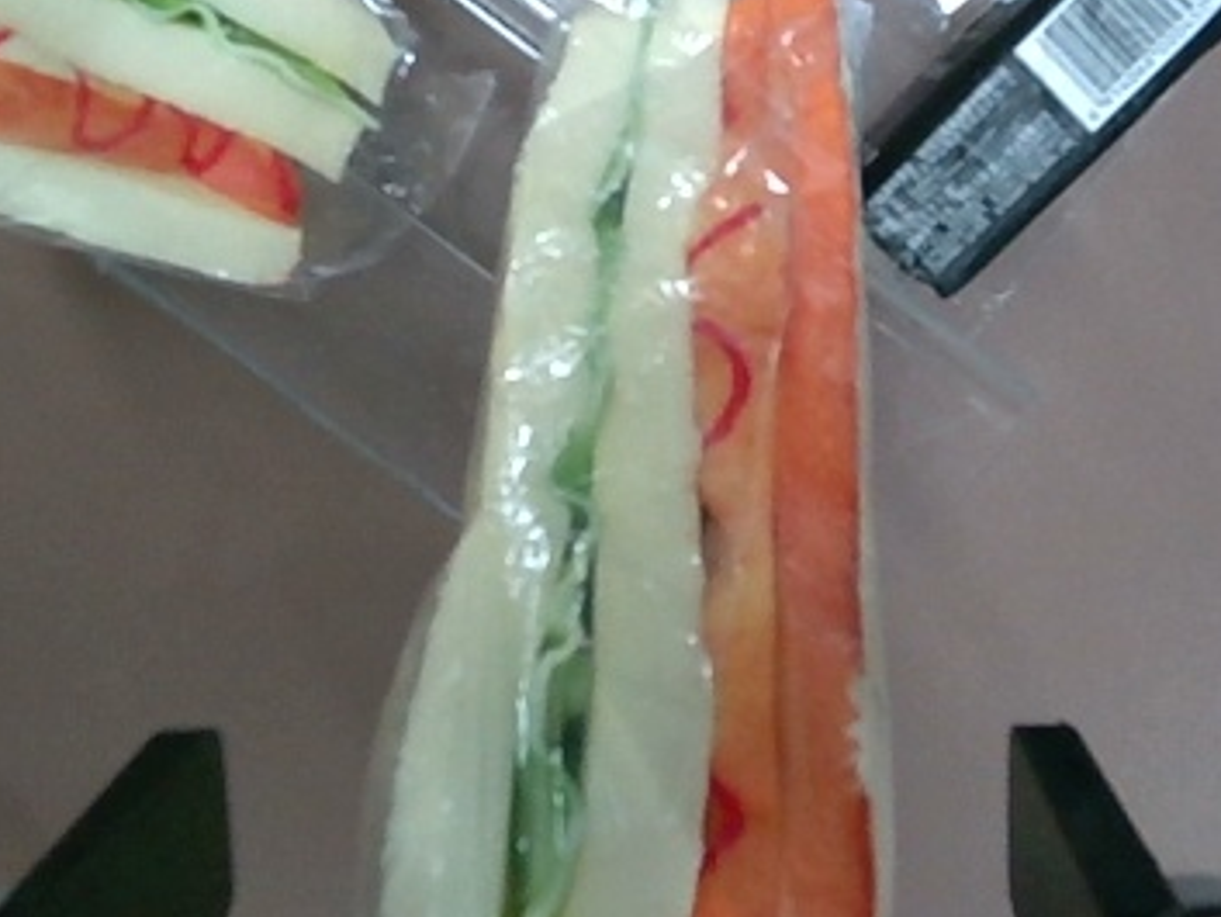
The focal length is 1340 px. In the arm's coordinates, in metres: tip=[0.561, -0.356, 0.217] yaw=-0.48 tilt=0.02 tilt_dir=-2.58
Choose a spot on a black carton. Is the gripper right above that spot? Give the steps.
Black carton: at (1053, 95)
Going straight down, the gripper lands at: (630, 739)
Offset right in the picture: about 0.067 m
Offset up in the picture: about 0.072 m
Picture right, in the arm's axes = (cos(yaw), sin(yaw)) = (cos(-0.48), sin(-0.48)) = (0.887, -0.462)
Picture up, in the arm's axes = (-sin(yaw), cos(yaw)) = (0.462, 0.887)
Move = offset right * picture right + offset up * picture up = 0.067 * (0.887, -0.462) + 0.072 * (0.462, 0.887) = (0.093, 0.033) m
New position = tip + move = (0.561, -0.356) + (0.093, 0.033) = (0.654, -0.323) m
Distance to move = sqrt(0.093^2 + 0.033^2) = 0.099 m
Lined up (within 0.02 m)? 0.099 >= 0.02, so no
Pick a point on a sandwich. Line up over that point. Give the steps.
Sandwich: at (648, 541)
Going straight down, the gripper lands at: (630, 739)
Offset right in the picture: about 0.002 m
Offset up in the picture: about 0.024 m
Picture right, in the arm's axes = (cos(yaw), sin(yaw)) = (cos(-0.48), sin(-0.48)) = (0.887, -0.462)
Picture up, in the arm's axes = (-sin(yaw), cos(yaw)) = (0.462, 0.887)
Move = offset right * picture right + offset up * picture up = 0.002 * (0.887, -0.462) + 0.024 * (0.462, 0.887) = (0.013, 0.020) m
New position = tip + move = (0.561, -0.356) + (0.013, 0.020) = (0.574, -0.336) m
Distance to move = sqrt(0.013^2 + 0.020^2) = 0.024 m
Already lined up (within 0.02 m)? 0.024 >= 0.02, so no
